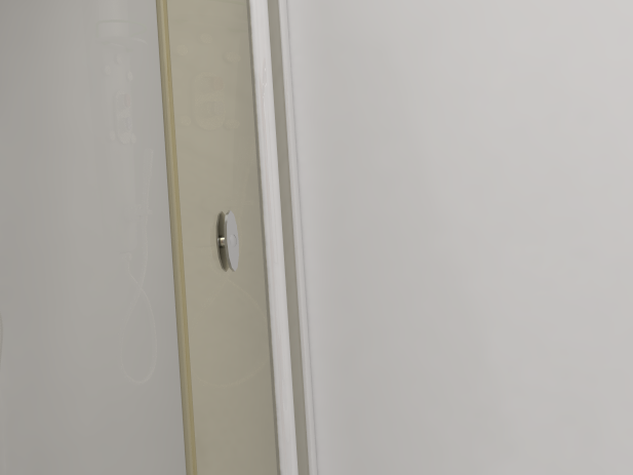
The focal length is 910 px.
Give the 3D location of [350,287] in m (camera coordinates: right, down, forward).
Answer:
(0.07, 0.11, 1.99)

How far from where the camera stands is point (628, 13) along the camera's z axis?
5.78 feet

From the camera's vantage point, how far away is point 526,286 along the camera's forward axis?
1.84m

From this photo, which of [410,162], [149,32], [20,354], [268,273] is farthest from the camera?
[20,354]

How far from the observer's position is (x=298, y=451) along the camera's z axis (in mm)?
1872

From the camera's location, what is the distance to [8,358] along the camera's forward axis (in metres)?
2.32

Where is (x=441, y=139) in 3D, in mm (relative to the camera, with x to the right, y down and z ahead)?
(263, -207, 1906)

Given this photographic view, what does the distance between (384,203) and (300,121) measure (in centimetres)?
27

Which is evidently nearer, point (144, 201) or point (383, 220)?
point (383, 220)

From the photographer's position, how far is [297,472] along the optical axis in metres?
1.79

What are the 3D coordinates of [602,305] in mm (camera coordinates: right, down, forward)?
(566, 134, 1788)

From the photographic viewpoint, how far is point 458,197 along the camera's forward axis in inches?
74.6

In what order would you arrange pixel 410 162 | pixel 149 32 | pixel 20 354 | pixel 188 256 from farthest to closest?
1. pixel 20 354
2. pixel 149 32
3. pixel 410 162
4. pixel 188 256

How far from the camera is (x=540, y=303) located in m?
1.83

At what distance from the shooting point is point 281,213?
6.15 feet

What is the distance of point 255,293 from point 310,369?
1.16 feet

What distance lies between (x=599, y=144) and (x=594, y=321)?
1.15 feet

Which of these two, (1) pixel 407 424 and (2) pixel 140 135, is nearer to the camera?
(1) pixel 407 424

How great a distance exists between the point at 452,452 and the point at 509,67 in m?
0.81

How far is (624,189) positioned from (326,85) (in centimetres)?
67

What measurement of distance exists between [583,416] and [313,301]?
2.03 ft

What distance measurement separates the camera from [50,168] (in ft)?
7.42

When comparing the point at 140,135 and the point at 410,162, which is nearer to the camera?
the point at 410,162
